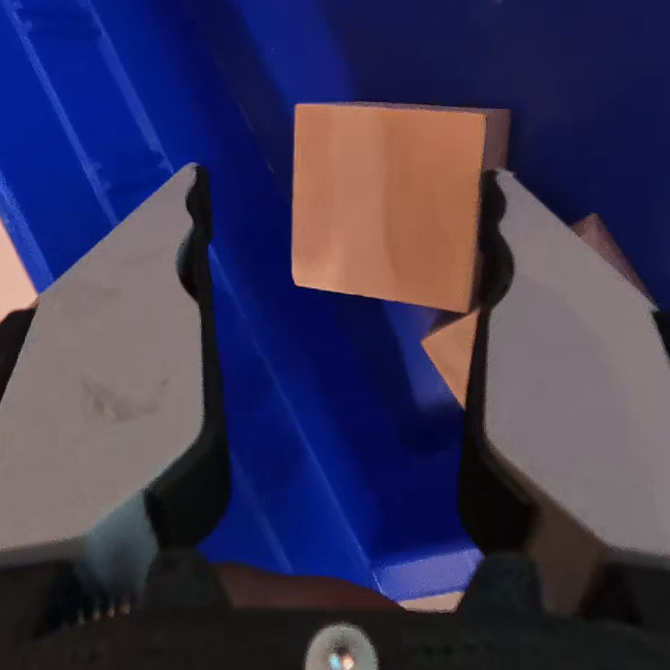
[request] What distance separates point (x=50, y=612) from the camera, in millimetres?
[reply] Its depth is about 63 millimetres.
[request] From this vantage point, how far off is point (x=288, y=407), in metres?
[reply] Point (x=288, y=407) sits about 0.198 metres away.
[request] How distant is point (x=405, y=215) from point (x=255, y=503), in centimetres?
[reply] Roughly 8.8 centimetres.
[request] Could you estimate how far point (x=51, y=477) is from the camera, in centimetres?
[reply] About 7.2 centimetres from the camera.
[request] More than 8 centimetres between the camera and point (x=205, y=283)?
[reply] Yep
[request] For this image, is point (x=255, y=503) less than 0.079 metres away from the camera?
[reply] Nope
